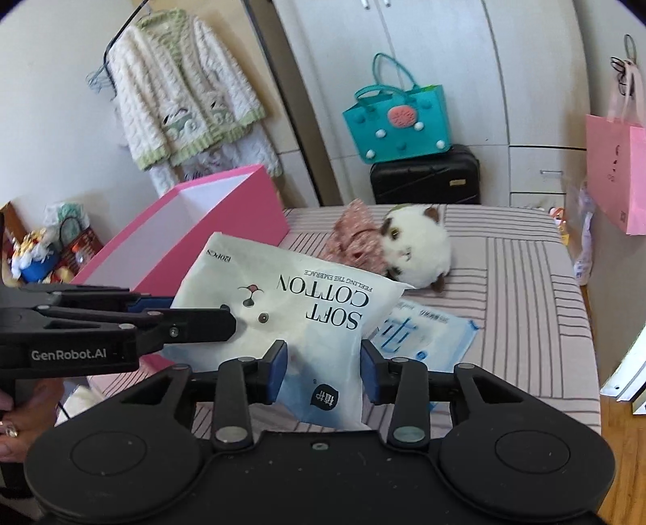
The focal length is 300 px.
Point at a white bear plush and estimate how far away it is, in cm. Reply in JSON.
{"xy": [416, 243], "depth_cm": 24.5}
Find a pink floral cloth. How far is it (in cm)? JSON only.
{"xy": [353, 243], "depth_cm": 30.0}
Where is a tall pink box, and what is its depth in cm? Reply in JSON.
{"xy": [151, 256], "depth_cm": 44.3}
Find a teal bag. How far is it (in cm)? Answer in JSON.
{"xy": [393, 124], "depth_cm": 78.6}
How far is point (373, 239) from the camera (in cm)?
28.0
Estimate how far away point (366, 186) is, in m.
1.179
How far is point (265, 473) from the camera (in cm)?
4.7
